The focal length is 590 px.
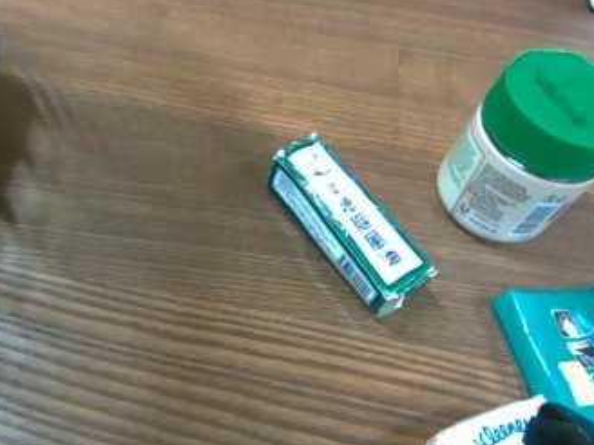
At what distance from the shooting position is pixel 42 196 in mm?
298

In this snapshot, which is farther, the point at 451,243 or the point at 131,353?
the point at 451,243

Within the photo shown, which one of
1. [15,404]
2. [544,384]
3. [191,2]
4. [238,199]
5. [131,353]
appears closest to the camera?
[15,404]

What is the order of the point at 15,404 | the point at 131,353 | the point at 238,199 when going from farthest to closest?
the point at 238,199 > the point at 131,353 > the point at 15,404

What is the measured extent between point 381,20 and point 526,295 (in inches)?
9.01

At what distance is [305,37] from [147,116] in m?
0.132

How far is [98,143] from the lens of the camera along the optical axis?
32.5 centimetres

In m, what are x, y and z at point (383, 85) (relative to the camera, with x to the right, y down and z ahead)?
(0.055, -0.090, 0.397)

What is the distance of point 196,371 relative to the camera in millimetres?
265

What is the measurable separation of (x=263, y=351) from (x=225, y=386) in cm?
2.5

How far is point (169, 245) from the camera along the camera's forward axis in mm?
298

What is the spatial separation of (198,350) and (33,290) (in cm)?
8.4

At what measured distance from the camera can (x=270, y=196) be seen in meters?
0.328

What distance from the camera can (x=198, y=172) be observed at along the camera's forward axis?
327 mm

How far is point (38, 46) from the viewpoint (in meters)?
0.358

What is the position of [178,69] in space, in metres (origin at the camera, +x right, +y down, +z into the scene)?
(-0.076, -0.098, 0.370)

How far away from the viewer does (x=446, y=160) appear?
1.132 feet

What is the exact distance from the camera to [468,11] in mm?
462

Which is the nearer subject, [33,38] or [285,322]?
[285,322]

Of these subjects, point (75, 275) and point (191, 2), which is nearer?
point (75, 275)

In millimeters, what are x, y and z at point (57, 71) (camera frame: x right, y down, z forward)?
(-148, -94, 349)

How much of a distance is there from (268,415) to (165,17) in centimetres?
27.5

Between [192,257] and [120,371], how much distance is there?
69mm
